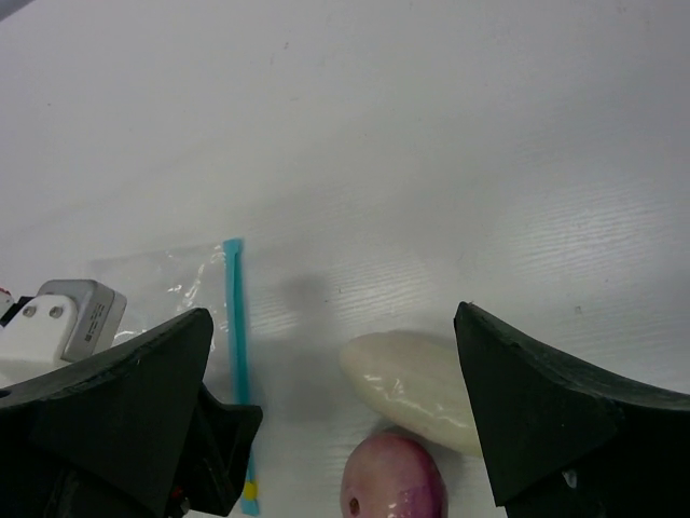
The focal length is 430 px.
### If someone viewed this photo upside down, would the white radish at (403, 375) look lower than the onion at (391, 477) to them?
yes

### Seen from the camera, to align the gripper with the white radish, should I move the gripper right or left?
right

